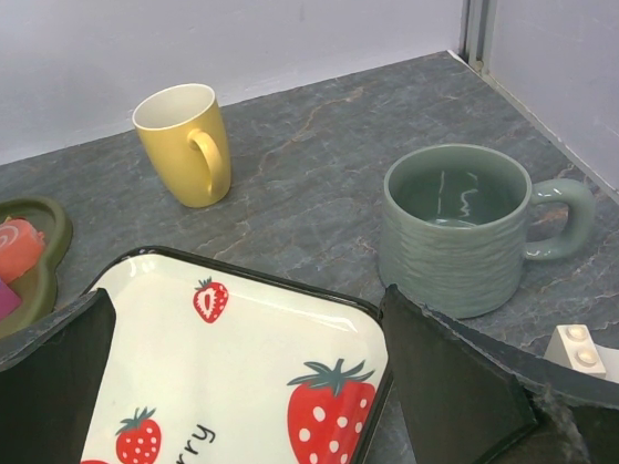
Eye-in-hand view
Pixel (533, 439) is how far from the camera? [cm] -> 7.4 cm, roughly.
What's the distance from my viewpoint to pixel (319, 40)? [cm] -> The depth is 63.1 cm.
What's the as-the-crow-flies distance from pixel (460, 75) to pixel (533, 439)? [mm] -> Just about 579 mm.
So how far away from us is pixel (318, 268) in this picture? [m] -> It's 0.403 m away.
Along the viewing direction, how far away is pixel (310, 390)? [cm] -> It's roughly 31.9 cm from the lens.
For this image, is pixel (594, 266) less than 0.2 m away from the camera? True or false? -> false
